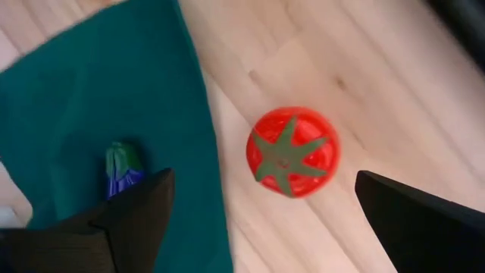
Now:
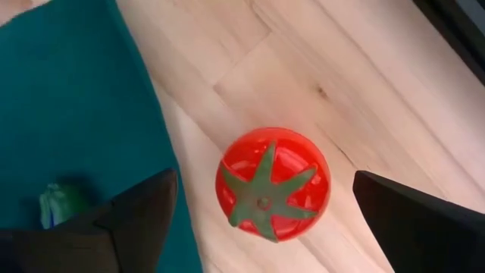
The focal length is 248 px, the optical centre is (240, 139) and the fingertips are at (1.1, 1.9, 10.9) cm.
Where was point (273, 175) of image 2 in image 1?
[293, 140]
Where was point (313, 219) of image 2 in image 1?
[322, 180]
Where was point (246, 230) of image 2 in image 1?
[268, 186]
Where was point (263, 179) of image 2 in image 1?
[285, 143]
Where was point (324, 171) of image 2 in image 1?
[334, 140]
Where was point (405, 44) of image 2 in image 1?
[417, 44]
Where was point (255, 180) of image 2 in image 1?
[279, 143]
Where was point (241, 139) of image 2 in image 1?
[269, 113]
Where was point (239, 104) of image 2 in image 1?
[270, 89]
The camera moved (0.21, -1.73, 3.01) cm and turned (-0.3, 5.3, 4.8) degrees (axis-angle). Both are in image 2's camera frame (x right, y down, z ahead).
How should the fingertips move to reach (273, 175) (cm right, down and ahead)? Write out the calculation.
Same point in image 1: (293, 140)
Lens distortion: small
Corrected for the turn = (293, 140) rotated by (0.3, -5.3, -4.8) degrees = (269, 135)
Shift in y = 135 − 175 = -40 px
Pixels from centre = 135 − 139 = -4 px
Depth = (focal length × move down − pixels from centre × move ahead) / shift = (248 × (-1.73) − (-4) × 3.01) / (-40) = (-429.04 − (-12.04)) / (-40) = -417 / (-40) = 10.4 cm
Right of the camera = (x − centre x) × depth / focal length = (273 − 240) × 10.4 / 248 = 1.4 cm
Down from the camera = (y − centre y) × depth / focal length = (175 − 139) × 10.4 / 248 = 1.5 cm
Offset = (right, down, depth) − fingertips = (1.4, 1.5, 10.4) − (1.1, 1.9, 10.9) = (0.3, -0.4, -0.5) cm
Between the fingers? yes
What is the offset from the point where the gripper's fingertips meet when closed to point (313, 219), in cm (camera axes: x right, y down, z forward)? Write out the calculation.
Same point in image 1: (322, 180)
Lens distortion: small
Corrected for the turn = (322, 180) rotated by (0.3, -5.3, -4.8) degrees = (300, 172)
Shift in y = 172 − 219 = -47 px
Pixels from centre = 172 − 139 = 33 px
Depth = (focal length × move down − pixels from centre × move ahead) / shift = (248 × (-1.73) − 33 × 3.01) / (-47) = (-429.04 − 99.33) / (-47) = -528.37 / (-47) = 11.2 cm
Right of the camera = (x − centre x) × depth / focal length = (313 − 240) × 11.2 / 248 = 3.3 cm
Down from the camera = (y − centre y) × depth / focal length = (219 − 139) × 11.2 / 248 = 3.6 cm
Offset = (right, down, depth) − fingertips = (3.3, 3.6, 11.2) − (1.1, 1.9, 10.9) = (2.2, 1.7, 0.3) cm
Between the fingers? maybe
